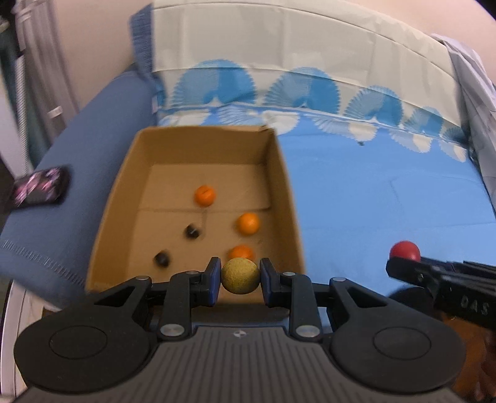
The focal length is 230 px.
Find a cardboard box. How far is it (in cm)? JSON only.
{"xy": [150, 209], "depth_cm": 43.5}
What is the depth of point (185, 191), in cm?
46.7
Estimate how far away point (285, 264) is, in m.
0.345
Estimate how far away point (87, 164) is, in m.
0.346
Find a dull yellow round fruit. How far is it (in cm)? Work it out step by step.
Location: (240, 274)
Endpoints: (240, 257), (240, 294)
Span in pixels = 294 - 257 = 37 px
Physical span ≈ 2.2 cm
Depth = focal length * physical span / span in pixels = 230 * 2.2 / 37 = 13.7 cm
